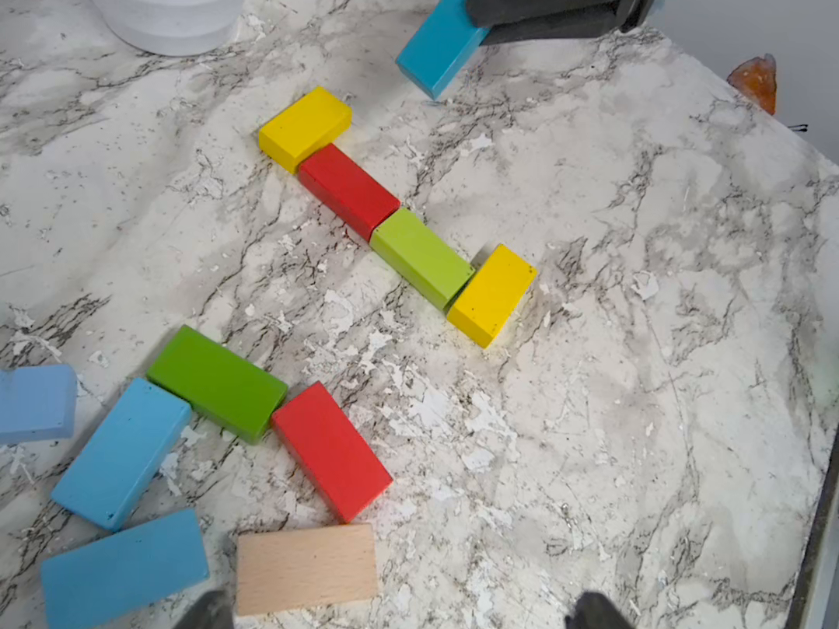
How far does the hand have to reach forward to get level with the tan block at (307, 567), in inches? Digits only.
3.7

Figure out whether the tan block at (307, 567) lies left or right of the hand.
left

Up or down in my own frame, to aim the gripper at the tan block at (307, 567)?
down

